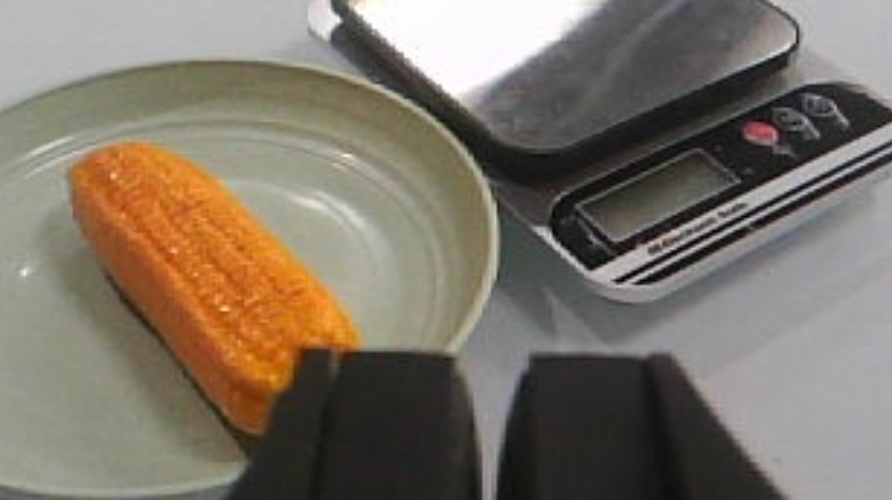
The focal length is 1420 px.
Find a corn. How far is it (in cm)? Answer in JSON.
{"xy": [222, 292], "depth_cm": 39.5}
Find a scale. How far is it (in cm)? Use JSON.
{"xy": [643, 109], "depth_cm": 47.7}
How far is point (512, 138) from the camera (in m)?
0.462
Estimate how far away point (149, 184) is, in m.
0.433
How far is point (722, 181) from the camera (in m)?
0.467
